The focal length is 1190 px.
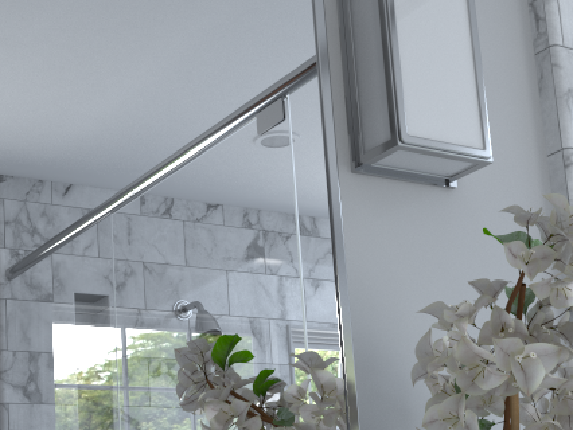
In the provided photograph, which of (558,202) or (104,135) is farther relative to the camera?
(104,135)

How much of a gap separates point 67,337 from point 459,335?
408 mm

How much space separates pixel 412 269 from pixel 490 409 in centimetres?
34

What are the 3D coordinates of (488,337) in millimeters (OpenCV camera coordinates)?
(206, 125, 1209)

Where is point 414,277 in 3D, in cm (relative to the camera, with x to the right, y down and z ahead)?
(17, 8, 157)

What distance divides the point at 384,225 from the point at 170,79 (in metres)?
0.35

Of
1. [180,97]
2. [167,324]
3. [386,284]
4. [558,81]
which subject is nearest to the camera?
[167,324]

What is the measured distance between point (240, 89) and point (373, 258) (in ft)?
0.91

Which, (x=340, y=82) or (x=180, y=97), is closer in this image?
(x=180, y=97)

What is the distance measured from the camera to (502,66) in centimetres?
178

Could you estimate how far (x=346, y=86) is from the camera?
5.22 ft

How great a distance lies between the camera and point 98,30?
4.50 ft

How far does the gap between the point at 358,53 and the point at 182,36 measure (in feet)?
0.88

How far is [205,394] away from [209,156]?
0.28 metres

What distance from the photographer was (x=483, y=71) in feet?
5.76

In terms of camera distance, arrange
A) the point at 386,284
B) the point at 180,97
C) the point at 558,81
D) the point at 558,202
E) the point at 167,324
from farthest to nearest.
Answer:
the point at 558,81, the point at 386,284, the point at 180,97, the point at 167,324, the point at 558,202

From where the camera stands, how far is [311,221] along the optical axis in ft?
4.80

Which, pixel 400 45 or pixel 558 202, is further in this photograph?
pixel 400 45

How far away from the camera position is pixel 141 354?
1.28m

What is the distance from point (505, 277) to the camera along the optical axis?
5.45 ft

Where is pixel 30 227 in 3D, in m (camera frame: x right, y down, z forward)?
(-0.27, 0.01, 1.25)

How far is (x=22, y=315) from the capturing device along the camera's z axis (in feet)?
3.99

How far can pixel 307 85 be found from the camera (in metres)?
1.52
